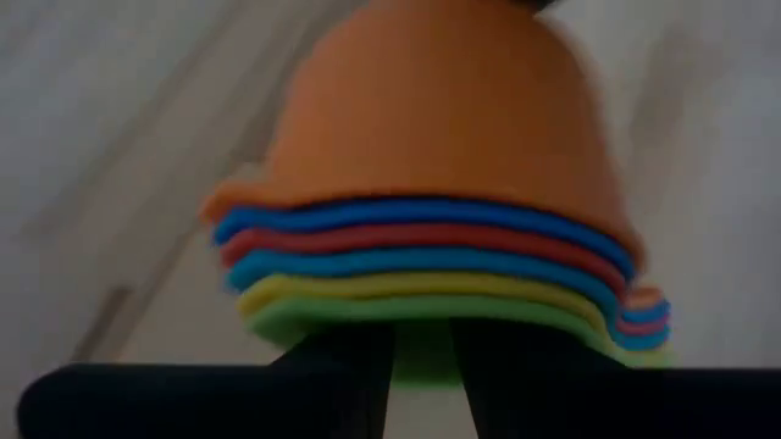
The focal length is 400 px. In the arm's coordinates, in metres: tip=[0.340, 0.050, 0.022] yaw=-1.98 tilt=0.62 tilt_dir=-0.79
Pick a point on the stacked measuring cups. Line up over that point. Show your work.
Stacked measuring cups: pixel (426, 244)
Where the gripper would land: (429, 292)
Gap right in the image ≈ -0.015 m
Gap up in the image ≈ 0.007 m
Image right, in the arm's axes = (cos(yaw), sin(yaw)) = (cos(-1.98), sin(-1.98)) = (-0.398, -0.917)
Image up, in the arm's axes = (-sin(yaw), cos(yaw)) = (0.917, -0.398)
Move = gap right × image right + gap up × image up = -0.015 × (-0.398, -0.917) + 0.007 × (0.917, -0.398) = (0.012, 0.011) m
Target = tip + move = (0.340, 0.050) + (0.012, 0.011) = (0.352, 0.061) m
Length of the move = √(0.012² + 0.011²) = 0.016 m
Lined up to begin with (within 0.02 m)? 0.016 < 0.02, so yes
